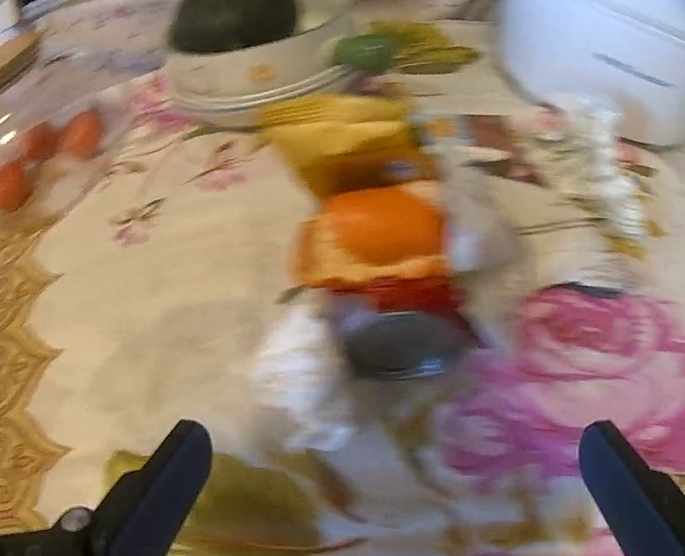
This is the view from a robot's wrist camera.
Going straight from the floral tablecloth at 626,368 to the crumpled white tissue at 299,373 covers 6.5 in.
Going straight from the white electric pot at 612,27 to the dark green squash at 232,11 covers 10.5 in.
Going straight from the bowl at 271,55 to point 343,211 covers 5.8 in.
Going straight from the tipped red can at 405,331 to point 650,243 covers 7.7 in.
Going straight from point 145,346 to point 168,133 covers 7.5 in.
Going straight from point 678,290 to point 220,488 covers 11.2 in.
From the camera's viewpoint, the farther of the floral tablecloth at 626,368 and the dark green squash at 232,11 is the dark green squash.
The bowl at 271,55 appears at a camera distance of 10.3 in.
